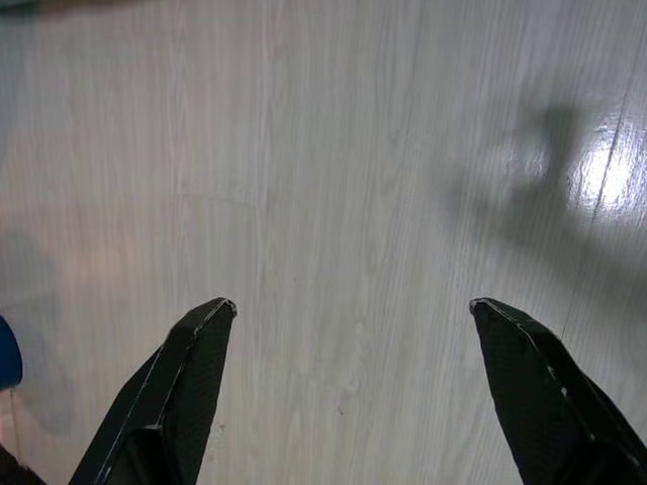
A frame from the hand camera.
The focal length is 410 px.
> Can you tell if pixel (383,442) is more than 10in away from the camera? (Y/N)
Y.
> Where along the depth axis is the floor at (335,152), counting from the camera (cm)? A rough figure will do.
Approx. 43cm.
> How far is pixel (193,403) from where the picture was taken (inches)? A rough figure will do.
Approx. 3in.
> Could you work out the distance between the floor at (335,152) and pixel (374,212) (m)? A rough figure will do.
Approx. 0.08m.
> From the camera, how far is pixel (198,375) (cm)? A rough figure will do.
Approx. 8cm.
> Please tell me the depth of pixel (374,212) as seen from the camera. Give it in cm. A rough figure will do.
Approx. 42cm.
